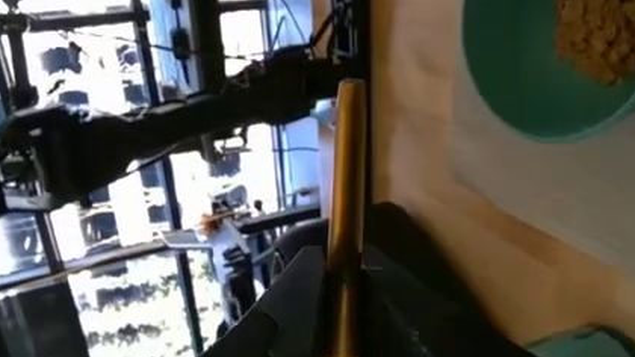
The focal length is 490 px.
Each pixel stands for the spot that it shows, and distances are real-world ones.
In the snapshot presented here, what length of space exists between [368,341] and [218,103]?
48.0 centimetres

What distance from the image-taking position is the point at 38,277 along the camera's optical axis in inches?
126.68

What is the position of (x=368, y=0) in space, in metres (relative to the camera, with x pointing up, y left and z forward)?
(0.219, -0.061, 0.607)

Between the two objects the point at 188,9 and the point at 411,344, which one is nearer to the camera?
the point at 411,344

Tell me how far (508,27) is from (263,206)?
2261 millimetres

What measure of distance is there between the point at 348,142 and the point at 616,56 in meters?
0.297

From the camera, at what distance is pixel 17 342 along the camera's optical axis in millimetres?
3232

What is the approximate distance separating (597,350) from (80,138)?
1.483ft

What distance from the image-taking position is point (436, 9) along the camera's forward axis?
1.645 feet

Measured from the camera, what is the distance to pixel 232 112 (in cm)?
55.1

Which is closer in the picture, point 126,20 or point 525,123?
point 525,123

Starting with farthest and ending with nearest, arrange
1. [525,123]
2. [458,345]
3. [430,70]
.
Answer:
[430,70], [525,123], [458,345]

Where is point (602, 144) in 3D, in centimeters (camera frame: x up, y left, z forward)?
(2.5, -20.6, 36.4)

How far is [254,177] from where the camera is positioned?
3443 mm

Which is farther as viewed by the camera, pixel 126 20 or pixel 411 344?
pixel 126 20

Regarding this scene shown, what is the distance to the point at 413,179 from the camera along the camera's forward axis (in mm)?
600

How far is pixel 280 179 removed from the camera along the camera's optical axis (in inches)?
136.49

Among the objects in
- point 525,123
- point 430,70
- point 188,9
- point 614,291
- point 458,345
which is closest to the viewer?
point 458,345

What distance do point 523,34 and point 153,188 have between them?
3.278m

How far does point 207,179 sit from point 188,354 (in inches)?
55.46

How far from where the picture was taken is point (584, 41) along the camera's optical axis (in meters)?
0.340

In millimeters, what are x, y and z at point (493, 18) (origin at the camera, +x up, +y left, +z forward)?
(115, -127, 361)

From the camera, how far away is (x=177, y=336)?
11.969 ft
